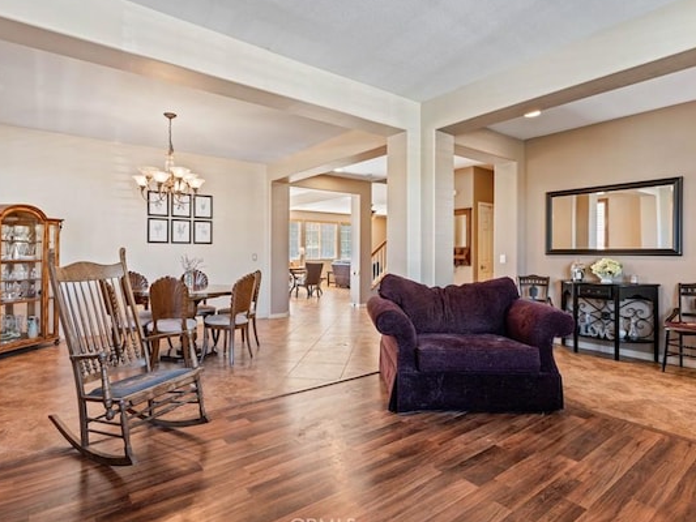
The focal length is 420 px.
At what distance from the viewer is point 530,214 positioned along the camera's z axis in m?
5.71

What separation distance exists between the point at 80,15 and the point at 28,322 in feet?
12.8

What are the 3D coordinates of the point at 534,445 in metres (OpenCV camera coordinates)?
(1.11, 1.10, 2.52)

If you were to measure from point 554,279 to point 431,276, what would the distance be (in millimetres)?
2316

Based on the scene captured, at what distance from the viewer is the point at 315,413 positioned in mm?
2974

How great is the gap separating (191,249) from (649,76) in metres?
5.90

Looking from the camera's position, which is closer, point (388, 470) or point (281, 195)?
point (388, 470)

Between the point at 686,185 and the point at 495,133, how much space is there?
2.04 m

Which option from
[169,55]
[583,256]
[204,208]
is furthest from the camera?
[204,208]

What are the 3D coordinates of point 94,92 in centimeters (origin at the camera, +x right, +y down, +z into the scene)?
(-238, -159, 389)

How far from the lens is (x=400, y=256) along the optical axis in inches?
163

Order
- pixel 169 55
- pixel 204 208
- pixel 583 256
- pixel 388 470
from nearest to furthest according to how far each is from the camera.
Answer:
pixel 388 470 → pixel 169 55 → pixel 583 256 → pixel 204 208

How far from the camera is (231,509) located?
1.87 meters

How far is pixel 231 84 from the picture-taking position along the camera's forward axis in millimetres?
3014

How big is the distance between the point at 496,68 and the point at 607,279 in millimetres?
2834

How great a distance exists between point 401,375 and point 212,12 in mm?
2716

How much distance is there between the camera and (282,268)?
7.48 metres

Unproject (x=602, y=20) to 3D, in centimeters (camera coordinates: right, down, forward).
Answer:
(166, -158, 276)

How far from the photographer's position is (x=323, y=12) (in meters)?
2.65

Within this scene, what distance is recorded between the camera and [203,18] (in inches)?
106

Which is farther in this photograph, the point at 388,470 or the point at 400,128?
the point at 400,128

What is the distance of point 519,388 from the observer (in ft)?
9.80

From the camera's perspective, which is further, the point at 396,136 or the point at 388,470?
the point at 396,136
